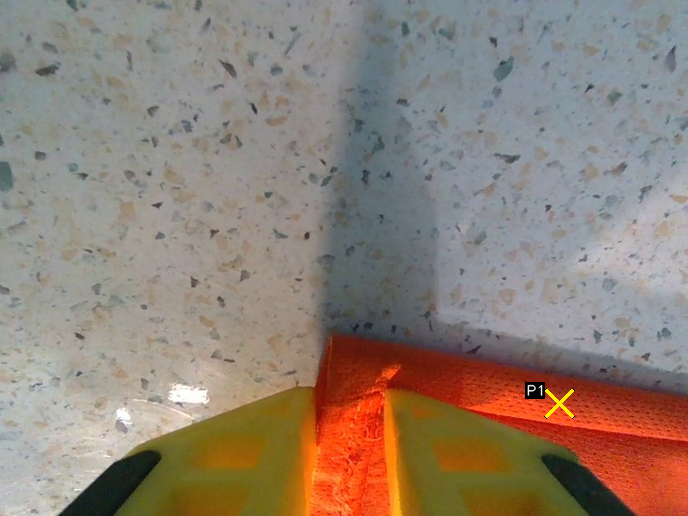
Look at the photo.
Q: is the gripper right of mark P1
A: No.
